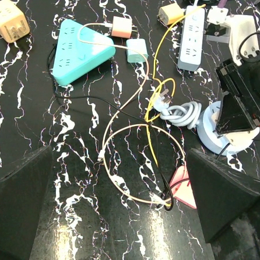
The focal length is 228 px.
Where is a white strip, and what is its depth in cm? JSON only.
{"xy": [192, 38], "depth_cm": 49.5}
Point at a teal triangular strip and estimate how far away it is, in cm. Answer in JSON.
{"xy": [79, 50], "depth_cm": 44.7}
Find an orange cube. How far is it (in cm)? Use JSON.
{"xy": [8, 19], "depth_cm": 44.7}
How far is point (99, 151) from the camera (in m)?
0.409
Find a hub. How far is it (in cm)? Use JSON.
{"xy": [210, 133], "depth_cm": 40.2}
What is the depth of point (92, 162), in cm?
40.0
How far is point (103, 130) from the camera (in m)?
0.426
